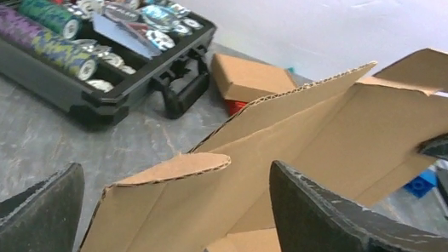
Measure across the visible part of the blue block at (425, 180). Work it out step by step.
Actual size: about 4.5 cm
Edges: (411, 192), (435, 173)
Apparent size = sqrt((435 - 411)^2 + (192 - 173)^2) = 31 px
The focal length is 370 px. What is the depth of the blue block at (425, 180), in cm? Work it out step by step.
Distance = focal length * actual size / apparent size = 370 * 4.5 / 31 = 53.7 cm
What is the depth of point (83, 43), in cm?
47.2
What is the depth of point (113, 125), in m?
0.448
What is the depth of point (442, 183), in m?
0.586
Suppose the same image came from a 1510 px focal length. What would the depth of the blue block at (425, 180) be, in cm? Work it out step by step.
Distance = focal length * actual size / apparent size = 1510 * 4.5 / 31 = 219.2 cm
